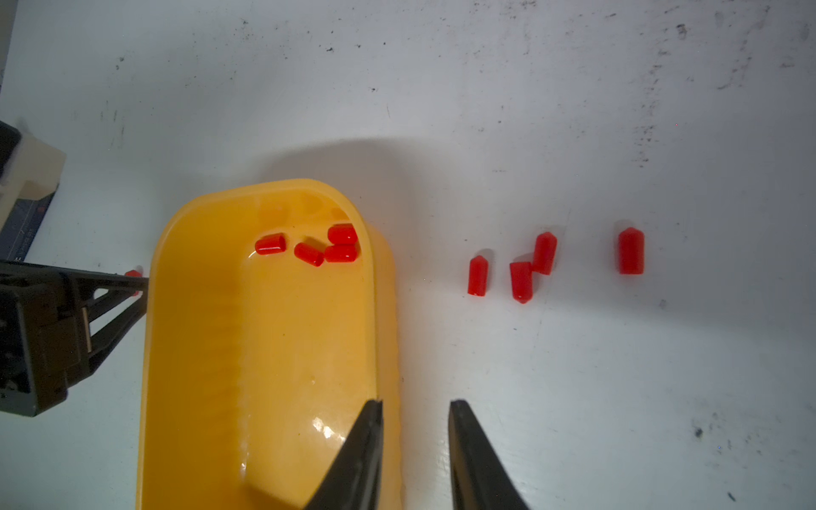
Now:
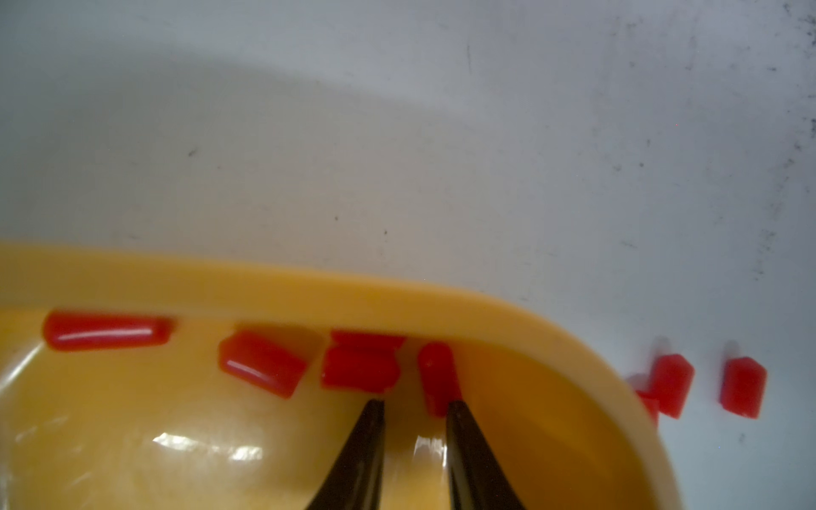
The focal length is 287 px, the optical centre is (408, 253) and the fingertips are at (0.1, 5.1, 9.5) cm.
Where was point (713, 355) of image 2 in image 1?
[602, 233]
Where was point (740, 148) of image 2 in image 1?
[592, 79]
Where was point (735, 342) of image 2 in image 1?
[628, 220]
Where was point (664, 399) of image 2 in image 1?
[540, 264]
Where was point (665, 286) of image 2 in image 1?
[536, 189]
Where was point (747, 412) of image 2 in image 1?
[635, 270]
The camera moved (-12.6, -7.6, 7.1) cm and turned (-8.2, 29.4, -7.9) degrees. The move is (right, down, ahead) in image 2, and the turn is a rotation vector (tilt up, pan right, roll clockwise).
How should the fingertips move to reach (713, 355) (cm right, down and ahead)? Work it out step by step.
Same point in image 1: (602, 233)
Lens distortion: small
Corrected for the turn = (602, 233) rotated by (8.2, -29.4, 7.9) degrees = (436, 211)
Shift in x = 436 - 713 = -277 px
Pixels from centre = 436 - 408 = 28 px
Depth = (focal length * move right - pixels from centre * move ahead) / shift = (287 * (-12.6) - 28 * 7.1) / (-277) = (-3616.2 - 198.8) / (-277) = -3815 / (-277) = 13.8 cm
Right of the camera ≈ 14.7 cm
Down from the camera ≈ 4.6 cm
Offset = (right, down, depth) - fingertips = (14.7, 4.6, 13.8) - (0.1, 5.1, 9.5) = (14.6, -0.5, 4.3) cm
If I closed now, would that point be between the fingertips? no
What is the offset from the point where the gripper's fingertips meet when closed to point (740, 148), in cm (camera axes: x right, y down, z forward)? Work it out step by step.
Same point in image 1: (592, 79)
Lens distortion: small
Corrected for the turn = (592, 79) rotated by (8.2, -29.4, 7.9) degrees = (453, 72)
Shift in x = 453 - 740 = -287 px
Pixels from centre = 453 - 408 = 45 px
Depth = (focal length * move right - pixels from centre * move ahead) / shift = (287 * (-12.6) - 45 * 7.1) / (-287) = (-3616.2 - 319.5) / (-287) = -3935.7 / (-287) = 13.7 cm
Right of the camera ≈ 15.9 cm
Down from the camera ≈ -4.7 cm
Offset = (right, down, depth) - fingertips = (15.9, -4.7, 13.7) - (0.1, 5.1, 9.5) = (15.8, -9.8, 4.2) cm
If I closed now, would that point be between the fingertips? no
